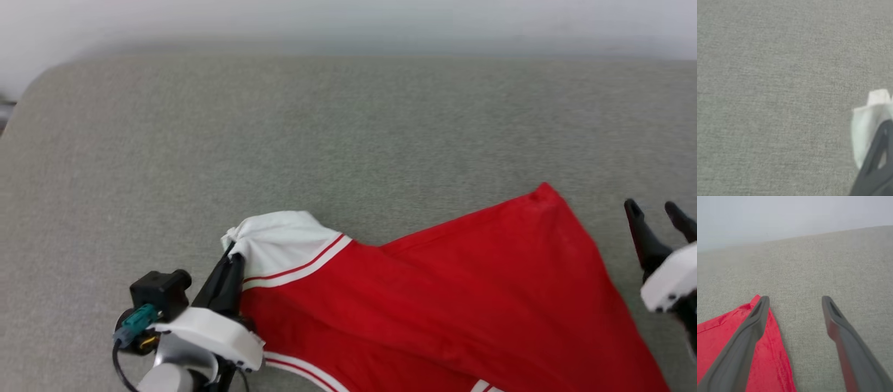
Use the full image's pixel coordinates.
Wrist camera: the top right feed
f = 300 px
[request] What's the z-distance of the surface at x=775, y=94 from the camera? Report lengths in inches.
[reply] approximately 9.1 in
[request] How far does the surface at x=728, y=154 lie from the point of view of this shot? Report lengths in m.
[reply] approximately 0.197 m
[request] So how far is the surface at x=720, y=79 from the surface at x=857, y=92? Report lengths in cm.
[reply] approximately 9.5 cm
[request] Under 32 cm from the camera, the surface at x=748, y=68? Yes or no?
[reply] yes
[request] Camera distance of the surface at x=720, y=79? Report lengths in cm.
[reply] approximately 24.4 cm
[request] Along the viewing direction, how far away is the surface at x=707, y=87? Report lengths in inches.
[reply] approximately 9.4 in
